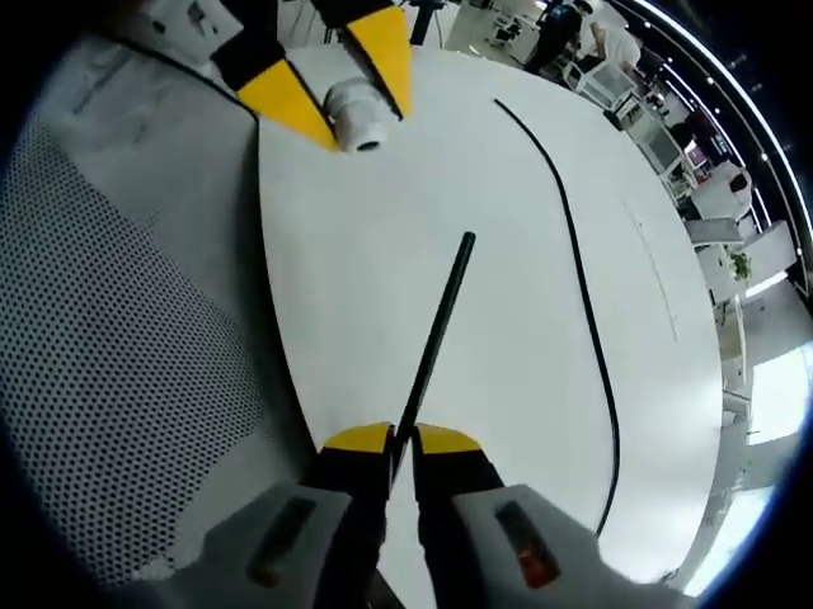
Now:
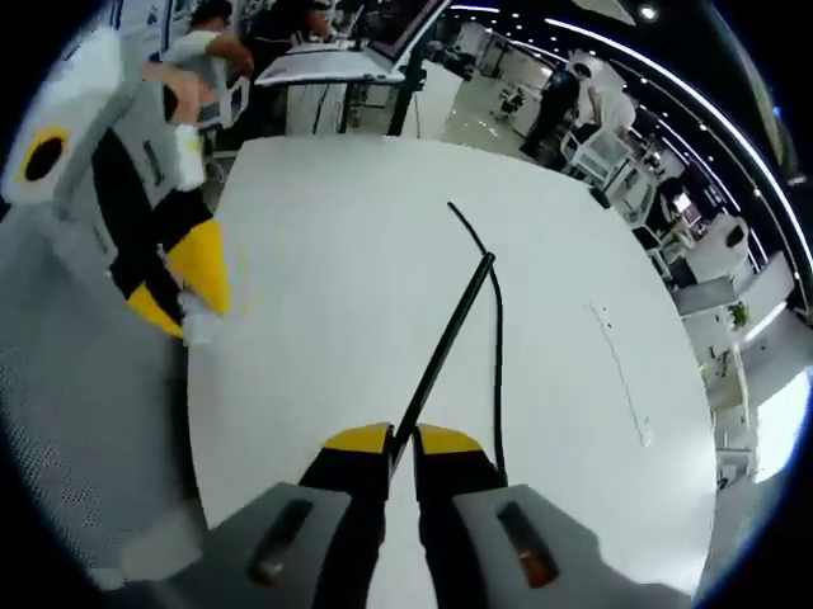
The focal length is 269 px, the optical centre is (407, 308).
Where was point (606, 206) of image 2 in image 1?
[619, 129]
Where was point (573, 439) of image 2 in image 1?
[631, 312]
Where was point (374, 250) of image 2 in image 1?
[445, 128]
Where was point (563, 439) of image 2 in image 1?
[625, 310]
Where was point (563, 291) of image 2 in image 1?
[601, 187]
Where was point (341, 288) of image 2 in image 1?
[425, 156]
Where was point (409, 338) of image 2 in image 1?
[498, 201]
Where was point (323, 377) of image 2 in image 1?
[430, 232]
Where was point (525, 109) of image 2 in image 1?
[522, 38]
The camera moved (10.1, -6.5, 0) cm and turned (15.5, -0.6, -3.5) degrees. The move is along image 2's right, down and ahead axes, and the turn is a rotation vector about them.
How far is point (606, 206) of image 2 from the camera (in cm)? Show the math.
Match in image 1: (619, 129)
Lens distortion: too large to triangulate
Depth by eye ≈ 67.9 cm
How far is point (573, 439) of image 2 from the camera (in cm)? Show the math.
Match in image 1: (631, 312)
Lens distortion: too large to triangulate
Depth by eye ≈ 25.1 cm
